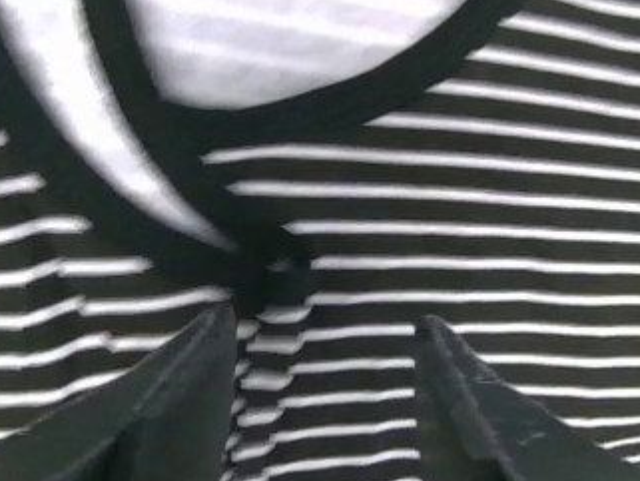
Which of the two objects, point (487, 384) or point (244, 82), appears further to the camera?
point (244, 82)

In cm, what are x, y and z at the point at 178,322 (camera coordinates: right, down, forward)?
(-3.4, 2.0, 19.2)

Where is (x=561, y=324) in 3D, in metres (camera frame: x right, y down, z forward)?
(0.073, 0.025, 0.234)

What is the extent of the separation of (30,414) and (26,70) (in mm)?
78

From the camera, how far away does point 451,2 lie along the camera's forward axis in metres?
0.199

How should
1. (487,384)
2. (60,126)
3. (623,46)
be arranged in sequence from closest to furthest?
(487,384) → (60,126) → (623,46)

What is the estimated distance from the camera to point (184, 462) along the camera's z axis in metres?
0.102

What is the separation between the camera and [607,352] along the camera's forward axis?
242 millimetres

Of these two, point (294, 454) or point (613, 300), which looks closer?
point (294, 454)

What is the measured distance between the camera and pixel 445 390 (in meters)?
0.103

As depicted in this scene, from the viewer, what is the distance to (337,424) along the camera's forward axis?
0.215 meters

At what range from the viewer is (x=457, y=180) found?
210 millimetres

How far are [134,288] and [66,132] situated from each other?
0.128 feet

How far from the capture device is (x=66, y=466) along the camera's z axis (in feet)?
0.252

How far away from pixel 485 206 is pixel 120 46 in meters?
0.105

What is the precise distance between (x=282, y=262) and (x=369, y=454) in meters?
0.064

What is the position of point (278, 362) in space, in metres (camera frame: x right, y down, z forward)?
(-0.011, 0.031, 0.203)

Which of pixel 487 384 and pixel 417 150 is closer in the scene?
pixel 487 384

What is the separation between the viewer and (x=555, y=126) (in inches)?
8.56

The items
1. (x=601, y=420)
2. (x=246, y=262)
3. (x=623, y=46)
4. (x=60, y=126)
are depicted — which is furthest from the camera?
(x=601, y=420)

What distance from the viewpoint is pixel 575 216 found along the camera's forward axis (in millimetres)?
227

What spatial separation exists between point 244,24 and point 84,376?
91 millimetres

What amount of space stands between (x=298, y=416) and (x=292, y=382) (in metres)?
0.010
